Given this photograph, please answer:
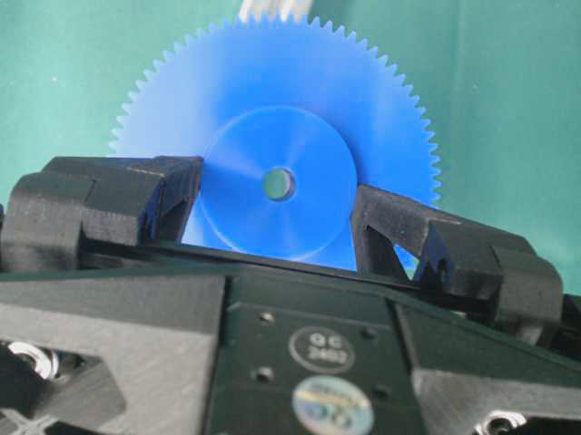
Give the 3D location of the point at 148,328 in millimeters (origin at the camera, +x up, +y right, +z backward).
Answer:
(-15, -20, -87)

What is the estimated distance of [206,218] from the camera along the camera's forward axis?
0.589 ft

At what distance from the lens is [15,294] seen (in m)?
0.09

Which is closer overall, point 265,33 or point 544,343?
point 544,343

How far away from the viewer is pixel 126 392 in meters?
0.09

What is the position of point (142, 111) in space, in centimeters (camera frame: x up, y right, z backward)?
(3.4, -4.3, -17.7)

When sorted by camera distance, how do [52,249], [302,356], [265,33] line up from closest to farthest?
[302,356]
[52,249]
[265,33]

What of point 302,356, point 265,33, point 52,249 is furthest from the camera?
point 265,33

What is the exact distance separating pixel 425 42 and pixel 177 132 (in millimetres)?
177

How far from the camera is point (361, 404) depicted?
3.03 inches

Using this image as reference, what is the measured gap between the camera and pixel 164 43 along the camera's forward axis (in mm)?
296

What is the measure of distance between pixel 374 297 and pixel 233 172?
8.7cm

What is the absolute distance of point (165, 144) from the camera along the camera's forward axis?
0.18m

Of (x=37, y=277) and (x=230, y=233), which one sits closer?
(x=37, y=277)

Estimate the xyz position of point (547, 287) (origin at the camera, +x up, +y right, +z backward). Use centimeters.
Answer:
(-1.3, 5.3, -11.9)

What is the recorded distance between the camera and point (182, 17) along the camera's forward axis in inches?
11.59

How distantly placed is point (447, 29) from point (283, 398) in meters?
0.27

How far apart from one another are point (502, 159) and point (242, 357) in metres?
0.27

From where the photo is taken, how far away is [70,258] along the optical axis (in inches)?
4.44

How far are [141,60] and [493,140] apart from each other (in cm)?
18.9

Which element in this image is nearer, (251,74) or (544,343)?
(544,343)

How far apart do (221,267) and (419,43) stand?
0.24m

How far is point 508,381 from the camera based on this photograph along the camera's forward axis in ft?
0.29
